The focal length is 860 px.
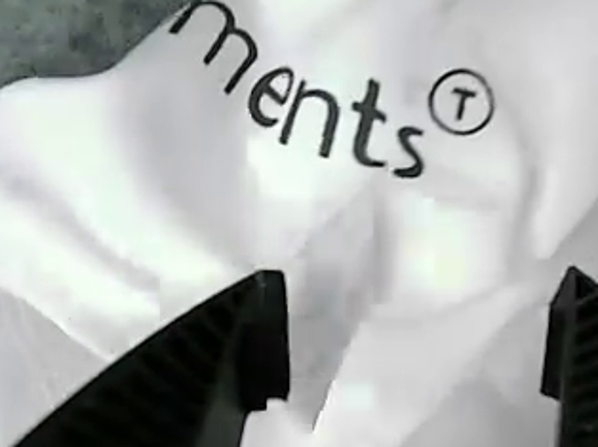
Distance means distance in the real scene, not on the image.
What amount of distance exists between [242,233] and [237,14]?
4.3 cm

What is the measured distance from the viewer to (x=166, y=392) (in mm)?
105

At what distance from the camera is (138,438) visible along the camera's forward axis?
3.82 inches

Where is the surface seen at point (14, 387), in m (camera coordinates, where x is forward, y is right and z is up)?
(0.192, -0.061, -0.035)

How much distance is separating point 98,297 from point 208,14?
61 millimetres

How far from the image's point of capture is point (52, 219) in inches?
6.78

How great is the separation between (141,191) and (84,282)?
0.023m

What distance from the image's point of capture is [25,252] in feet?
0.575

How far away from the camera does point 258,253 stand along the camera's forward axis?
0.168 meters

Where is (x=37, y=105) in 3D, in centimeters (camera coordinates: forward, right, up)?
(16.9, -5.1, 2.3)

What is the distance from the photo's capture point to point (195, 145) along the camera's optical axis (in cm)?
16.7

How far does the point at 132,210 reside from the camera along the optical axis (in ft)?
0.554

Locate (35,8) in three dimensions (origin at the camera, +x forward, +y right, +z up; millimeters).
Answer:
(183, -56, 46)

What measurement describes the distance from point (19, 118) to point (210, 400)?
8.9 cm

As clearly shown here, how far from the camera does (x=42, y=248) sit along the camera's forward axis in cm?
17.4

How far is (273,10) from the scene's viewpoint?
16.4 centimetres

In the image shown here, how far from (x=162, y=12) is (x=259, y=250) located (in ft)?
0.187
